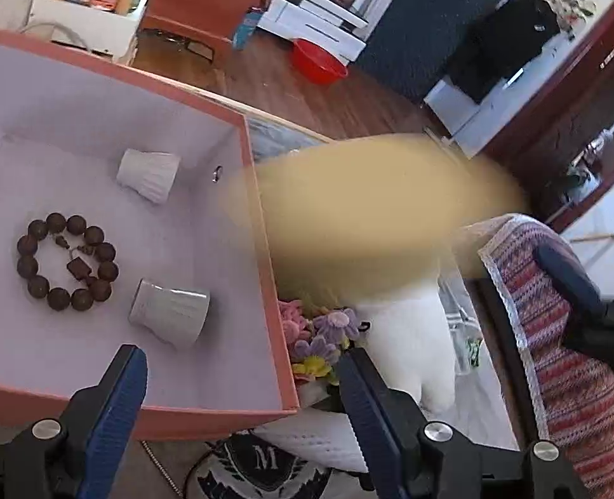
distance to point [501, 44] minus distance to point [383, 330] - 79.8 inches
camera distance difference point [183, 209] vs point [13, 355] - 7.6 inches
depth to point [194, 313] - 12.3 inches
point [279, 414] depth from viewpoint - 9.1 inches
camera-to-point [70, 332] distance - 10.7 inches
